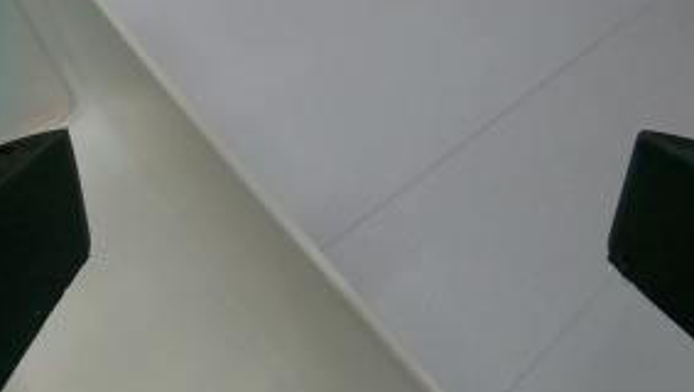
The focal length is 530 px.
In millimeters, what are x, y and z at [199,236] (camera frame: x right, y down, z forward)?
(-63, 17, 223)

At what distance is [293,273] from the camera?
14.7 centimetres

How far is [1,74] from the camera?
24.4 centimetres

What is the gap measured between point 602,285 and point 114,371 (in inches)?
8.19

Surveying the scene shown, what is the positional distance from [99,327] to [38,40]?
0.14 metres

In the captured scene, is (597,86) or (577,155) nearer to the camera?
(577,155)

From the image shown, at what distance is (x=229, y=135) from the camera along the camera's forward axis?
0.861ft

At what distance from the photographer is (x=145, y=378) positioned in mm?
195

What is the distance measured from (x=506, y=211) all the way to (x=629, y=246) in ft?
0.57

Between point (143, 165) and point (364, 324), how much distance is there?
15.7 cm

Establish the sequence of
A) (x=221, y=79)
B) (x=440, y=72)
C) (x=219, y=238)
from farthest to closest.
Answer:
1. (x=440, y=72)
2. (x=221, y=79)
3. (x=219, y=238)

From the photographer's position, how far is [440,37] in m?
0.32

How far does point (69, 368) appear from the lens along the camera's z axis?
193mm

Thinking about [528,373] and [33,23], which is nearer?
[528,373]

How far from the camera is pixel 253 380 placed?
0.20m

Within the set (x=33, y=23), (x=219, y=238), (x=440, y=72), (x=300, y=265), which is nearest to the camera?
(x=300, y=265)

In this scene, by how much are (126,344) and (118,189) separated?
0.236 ft

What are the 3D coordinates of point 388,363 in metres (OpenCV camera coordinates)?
(0.009, 0.039, 0.125)

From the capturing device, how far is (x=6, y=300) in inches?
2.62

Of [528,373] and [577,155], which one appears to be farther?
[577,155]

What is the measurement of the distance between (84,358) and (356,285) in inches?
4.38

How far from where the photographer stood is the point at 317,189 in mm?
252

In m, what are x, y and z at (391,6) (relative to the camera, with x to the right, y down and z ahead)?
(0.027, -0.117, 0.330)
